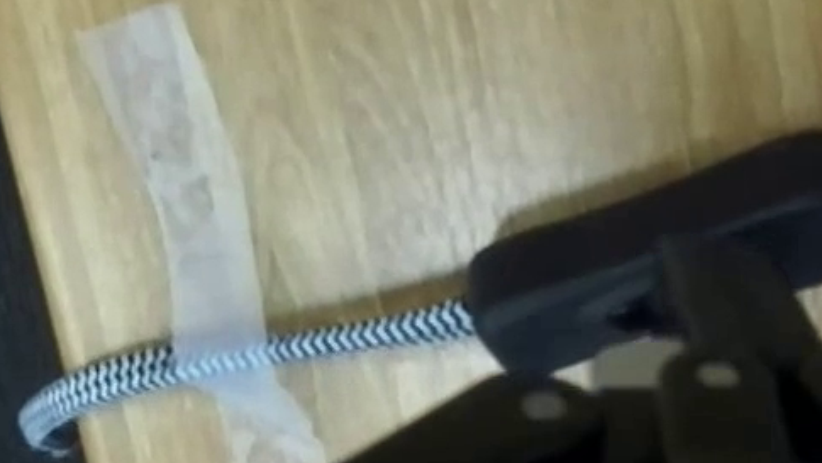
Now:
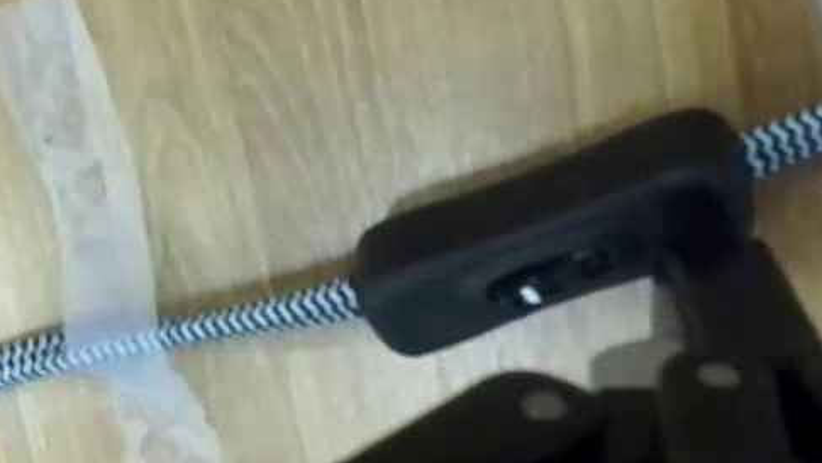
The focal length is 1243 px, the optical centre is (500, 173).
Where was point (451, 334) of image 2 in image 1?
[567, 356]
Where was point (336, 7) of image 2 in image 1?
[446, 22]
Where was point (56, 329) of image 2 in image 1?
[163, 343]
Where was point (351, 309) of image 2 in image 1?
[464, 330]
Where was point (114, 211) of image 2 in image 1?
[220, 224]
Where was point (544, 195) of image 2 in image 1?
[667, 214]
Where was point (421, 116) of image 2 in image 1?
[532, 130]
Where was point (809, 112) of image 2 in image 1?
out of view
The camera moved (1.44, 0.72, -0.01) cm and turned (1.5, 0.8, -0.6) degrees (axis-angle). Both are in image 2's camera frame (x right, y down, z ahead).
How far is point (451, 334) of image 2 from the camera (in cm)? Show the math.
Same point in image 1: (567, 356)
Lens distortion: small
With the camera's turn undone = (567, 356) rotated by (-1.5, -0.8, 0.6) degrees = (548, 390)
Parallax in x = 548 - 451 = 97 px
Pixels from centre = 548 - 500 = 48 px
Depth = (focal length * move right - pixels from centre * move ahead) / parallax = (1243 * 1.44 - 48 * (-0.01)) / 97 = (1789.92 - (-0.48)) / 97 = 1790.4 / 97 = 18.5 cm
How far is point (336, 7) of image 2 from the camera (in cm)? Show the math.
Same point in image 1: (446, 22)
Lens distortion: small
With the camera's turn undone = (446, 22) rotated by (-1.5, -0.8, 0.6) degrees = (430, 54)
Parallax in x = 430 - 336 = 94 px
Pixels from centre = 430 - 500 = -70 px
Depth = (focal length * move right - pixels from centre * move ahead) / parallax = (1243 * 1.44 - (-70) * (-0.01)) / 94 = (1789.92 - 0.7) / 94 = 1789.22 / 94 = 19.0 cm
